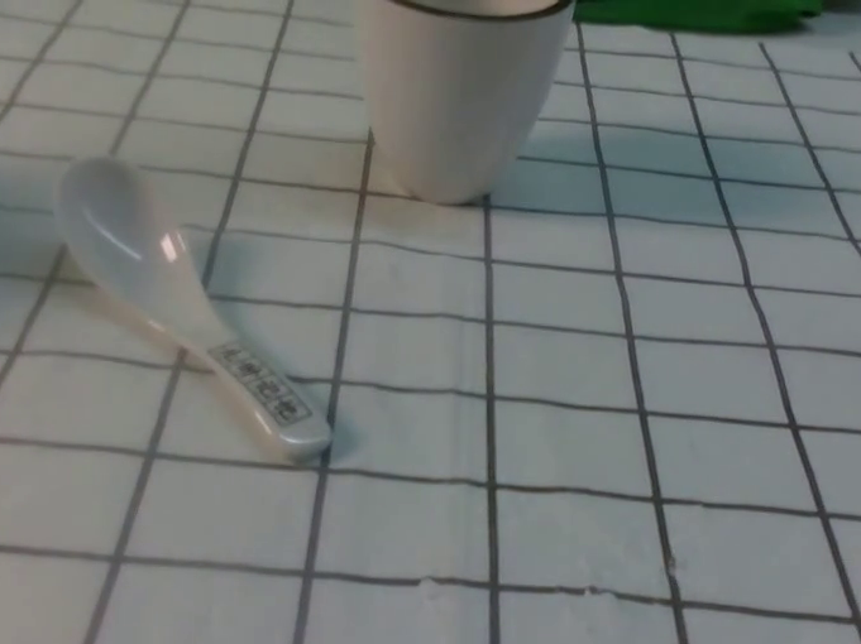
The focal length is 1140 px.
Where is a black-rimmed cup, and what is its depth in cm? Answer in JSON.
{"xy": [459, 54], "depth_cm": 38.7}
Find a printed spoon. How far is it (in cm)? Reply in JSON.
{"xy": [122, 235], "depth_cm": 37.7}
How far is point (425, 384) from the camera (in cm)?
36.3
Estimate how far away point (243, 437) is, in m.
0.334
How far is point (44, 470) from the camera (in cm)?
31.5
